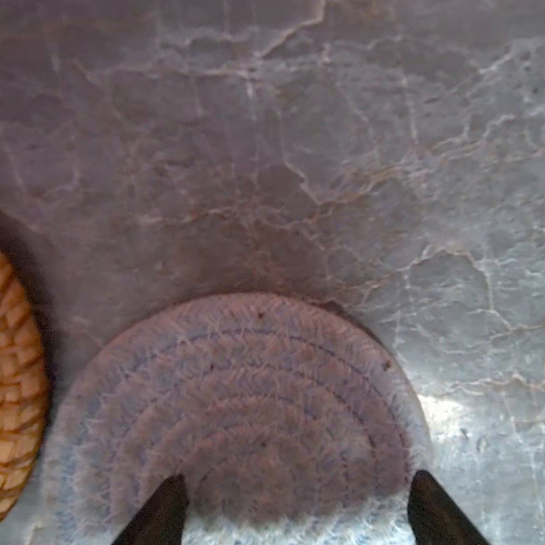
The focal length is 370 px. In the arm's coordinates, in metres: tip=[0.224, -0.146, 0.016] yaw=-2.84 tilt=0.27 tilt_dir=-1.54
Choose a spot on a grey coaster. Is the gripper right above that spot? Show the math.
Grey coaster: pixel (242, 392)
Where the gripper would land: (294, 483)
Error right in the image ≈ -0.013 m
Error up in the image ≈ 0.025 m
Image right, in the arm's axes = (cos(yaw), sin(yaw)) = (cos(-2.84), sin(-2.84)) = (-0.955, -0.297)
Image up, in the arm's axes = (-sin(yaw), cos(yaw)) = (0.297, -0.955)
Move = error right × image right + error up × image up = -0.013 × (-0.955, -0.297) + 0.025 × (0.297, -0.955) = (0.020, -0.020) m
Target = tip + move = (0.224, -0.146) + (0.020, -0.020) = (0.244, -0.166) m
Length of the move = √(0.020² + (-0.020)²) = 0.028 m
Lined up (within 0.02 m)? 0.028 ≥ 0.02, so no
